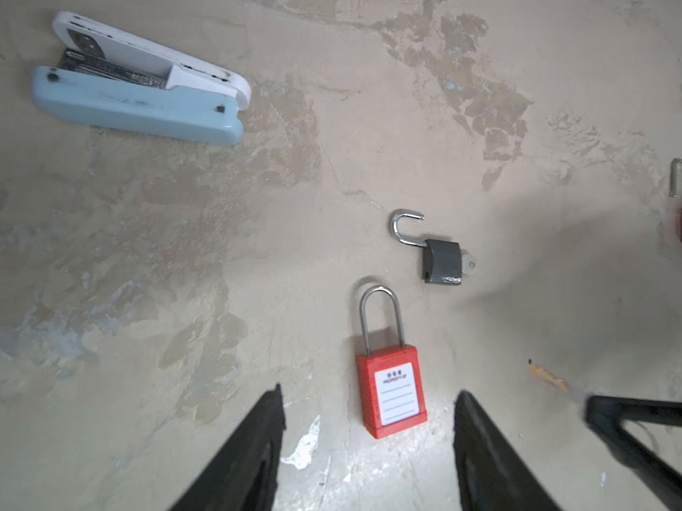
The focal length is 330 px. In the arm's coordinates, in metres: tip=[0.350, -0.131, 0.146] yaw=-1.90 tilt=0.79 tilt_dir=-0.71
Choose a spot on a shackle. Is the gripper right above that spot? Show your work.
Shackle: pixel (379, 288)
Going straight down, the gripper lands at: (295, 361)
Gap right in the picture ≈ 0.058 m
Gap up in the picture ≈ 0.044 m
Picture right, in the arm's axes = (cos(yaw), sin(yaw)) = (cos(-1.90), sin(-1.90)) = (-0.323, -0.946)
Picture up, in the arm's axes = (-sin(yaw), cos(yaw)) = (0.946, -0.323)
Move = gap right · picture right + gap up · picture up = 0.058 · (-0.323, -0.946) + 0.044 · (0.946, -0.323) = (0.023, -0.069) m
Target = tip + move = (0.350, -0.131) + (0.023, -0.069) = (0.373, -0.200) m
Distance to move = √(0.023² + (-0.069)²) = 0.073 m
Lined up (within 0.02 m)? 0.073 ≥ 0.02, so no
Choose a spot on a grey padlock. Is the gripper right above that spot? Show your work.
Grey padlock: pixel (440, 252)
Going straight down, the gripper lands at: (295, 361)
Gap right in the picture ≈ 0.105 m
Gap up in the picture ≈ 0.070 m
Picture right, in the arm's axes = (cos(yaw), sin(yaw)) = (cos(-1.90), sin(-1.90)) = (-0.323, -0.946)
Picture up, in the arm's axes = (-sin(yaw), cos(yaw)) = (0.946, -0.323)
Move = gap right · picture right + gap up · picture up = 0.105 · (-0.323, -0.946) + 0.070 · (0.946, -0.323) = (0.032, -0.122) m
Target = tip + move = (0.350, -0.131) + (0.032, -0.122) = (0.382, -0.253) m
Distance to move = √(0.032² + (-0.122)²) = 0.126 m
Lined up (within 0.02 m)? 0.126 ≥ 0.02, so no
